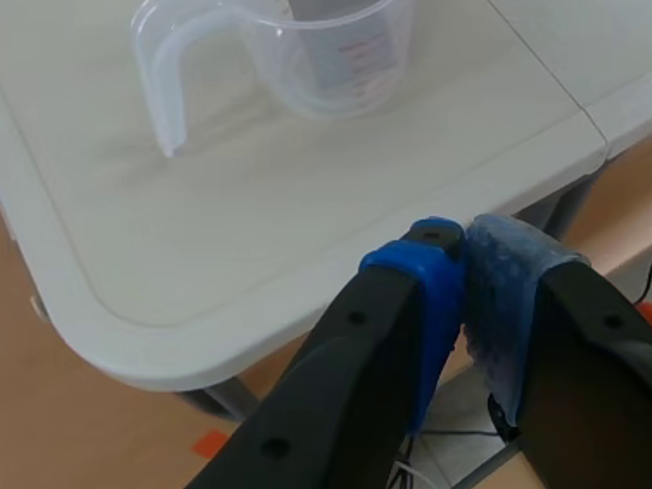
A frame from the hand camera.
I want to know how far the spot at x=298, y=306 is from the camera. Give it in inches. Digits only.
12.3

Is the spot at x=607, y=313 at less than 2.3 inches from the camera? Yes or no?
no

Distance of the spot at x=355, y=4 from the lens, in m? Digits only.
0.327

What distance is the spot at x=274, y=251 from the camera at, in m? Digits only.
0.321

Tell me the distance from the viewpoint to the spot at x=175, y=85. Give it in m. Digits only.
0.302

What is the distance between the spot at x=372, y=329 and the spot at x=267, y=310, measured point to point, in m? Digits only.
0.223

